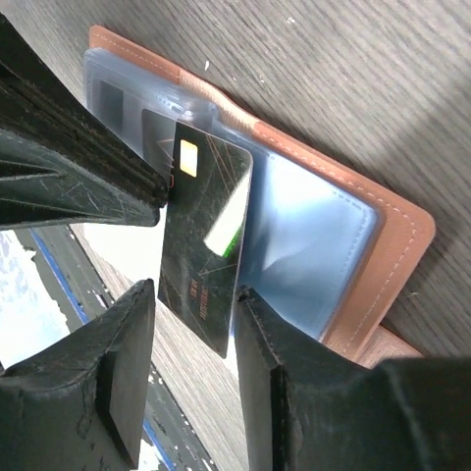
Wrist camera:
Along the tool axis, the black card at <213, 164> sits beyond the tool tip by two centimetres.
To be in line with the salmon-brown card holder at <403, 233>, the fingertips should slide five centimetres to the right.
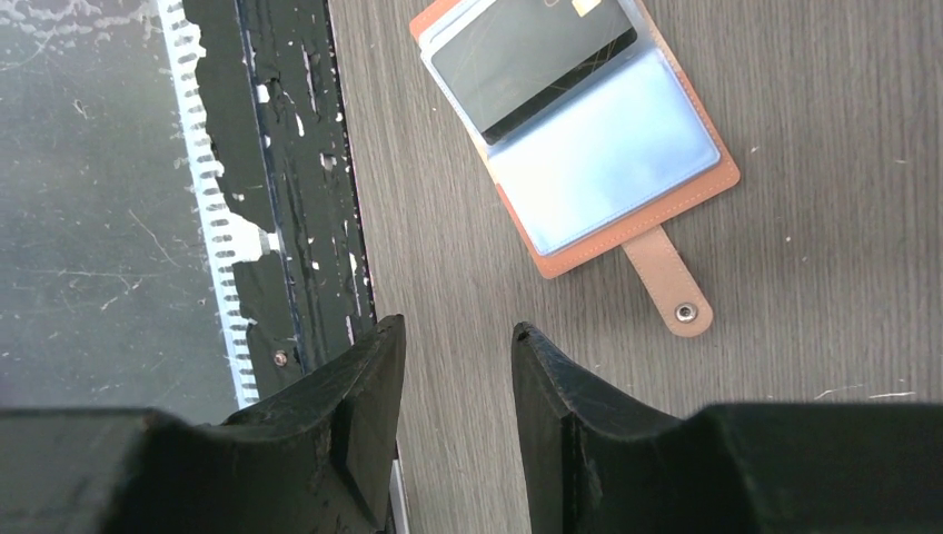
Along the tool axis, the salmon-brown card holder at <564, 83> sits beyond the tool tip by fourteen centimetres.
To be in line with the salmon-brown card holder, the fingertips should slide five centimetres to the right.
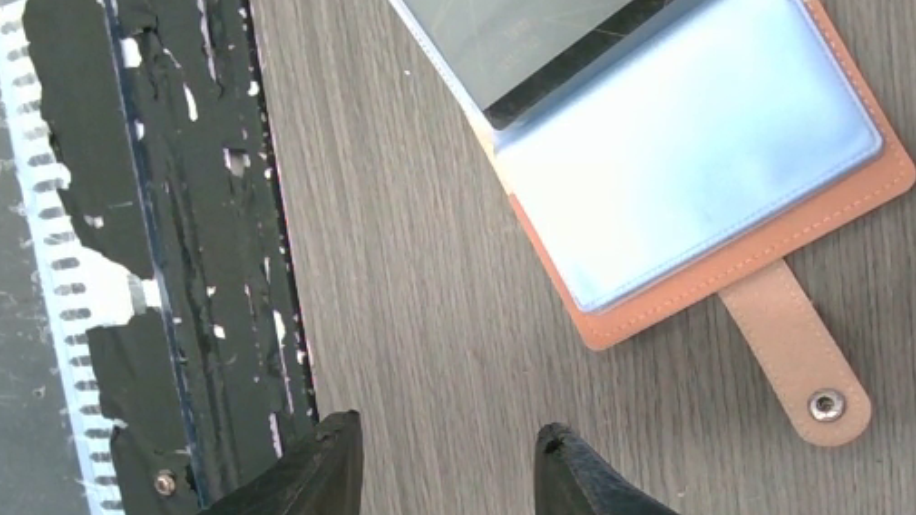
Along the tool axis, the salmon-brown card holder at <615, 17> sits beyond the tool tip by thirteen centimetres.
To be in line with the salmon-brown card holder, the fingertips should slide five centimetres to the right.
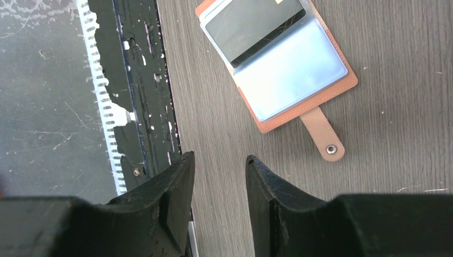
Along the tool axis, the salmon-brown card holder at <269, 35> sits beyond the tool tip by thirteen centimetres.
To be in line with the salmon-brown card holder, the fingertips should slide five centimetres to the right.
